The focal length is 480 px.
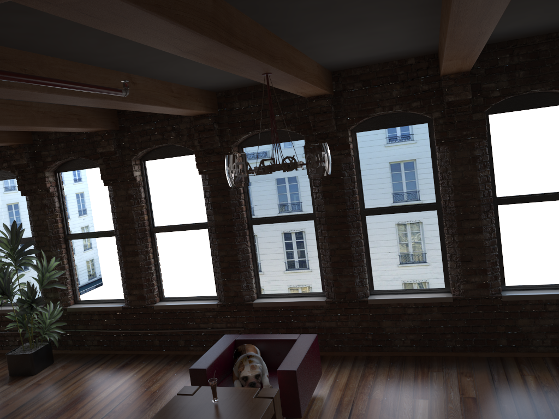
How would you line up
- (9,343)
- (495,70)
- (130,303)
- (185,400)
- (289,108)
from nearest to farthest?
(185,400), (495,70), (289,108), (130,303), (9,343)

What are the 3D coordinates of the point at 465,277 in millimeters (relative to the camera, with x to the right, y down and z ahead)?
(2075, 1008, 5399)

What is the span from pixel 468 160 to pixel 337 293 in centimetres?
216

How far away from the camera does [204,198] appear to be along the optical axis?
6.46 metres

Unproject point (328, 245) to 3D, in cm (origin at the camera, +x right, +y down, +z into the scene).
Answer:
(60, 70, 583)

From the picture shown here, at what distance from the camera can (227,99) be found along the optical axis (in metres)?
5.99

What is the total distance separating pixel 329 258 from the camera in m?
5.85

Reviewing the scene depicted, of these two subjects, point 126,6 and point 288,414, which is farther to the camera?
point 288,414

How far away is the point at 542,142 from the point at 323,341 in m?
3.39

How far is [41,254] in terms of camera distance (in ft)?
23.5

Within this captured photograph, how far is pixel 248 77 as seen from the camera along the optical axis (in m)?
3.72

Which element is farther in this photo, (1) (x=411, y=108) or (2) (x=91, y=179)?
(2) (x=91, y=179)

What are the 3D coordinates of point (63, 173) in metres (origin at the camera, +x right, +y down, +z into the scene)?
(-3.19, -0.20, 7.13)

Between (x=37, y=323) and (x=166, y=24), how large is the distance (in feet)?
20.0

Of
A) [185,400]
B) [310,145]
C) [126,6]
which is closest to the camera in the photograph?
[126,6]

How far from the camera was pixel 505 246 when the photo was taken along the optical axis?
5394mm

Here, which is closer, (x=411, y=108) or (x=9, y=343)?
(x=411, y=108)

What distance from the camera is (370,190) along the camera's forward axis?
581 centimetres

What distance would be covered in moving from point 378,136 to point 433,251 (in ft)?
4.88

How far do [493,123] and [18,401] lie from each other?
6367 mm

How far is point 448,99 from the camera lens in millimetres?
5060

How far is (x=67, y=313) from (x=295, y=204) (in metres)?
3.84

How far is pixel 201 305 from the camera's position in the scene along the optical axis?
6416 millimetres
